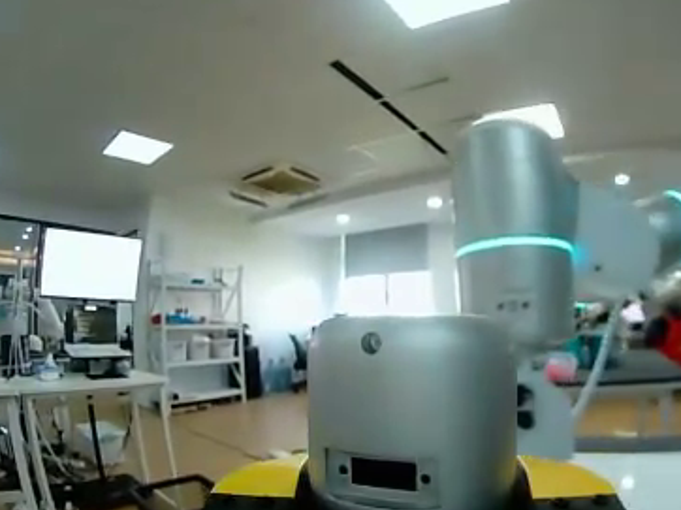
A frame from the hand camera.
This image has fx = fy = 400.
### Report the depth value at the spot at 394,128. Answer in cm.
334.5cm.

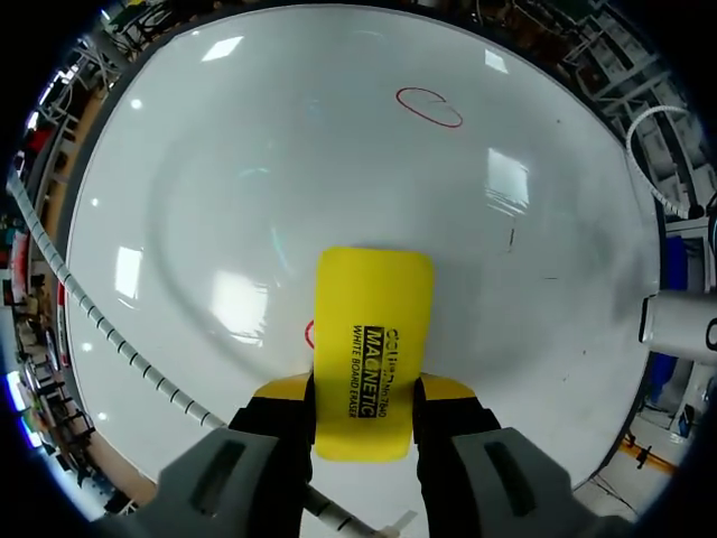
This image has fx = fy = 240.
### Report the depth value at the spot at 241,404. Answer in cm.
11.7cm.

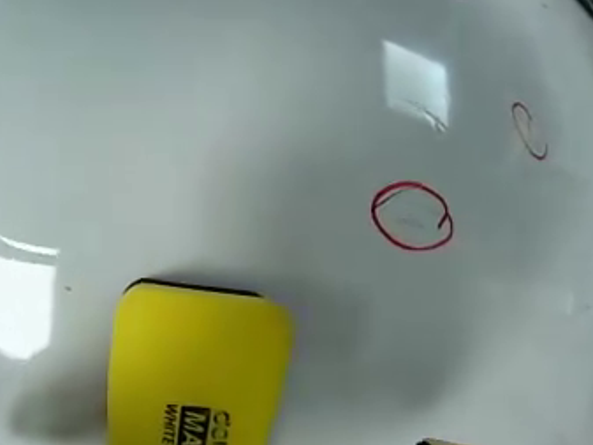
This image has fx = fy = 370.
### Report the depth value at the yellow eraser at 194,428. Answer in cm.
8.7cm.

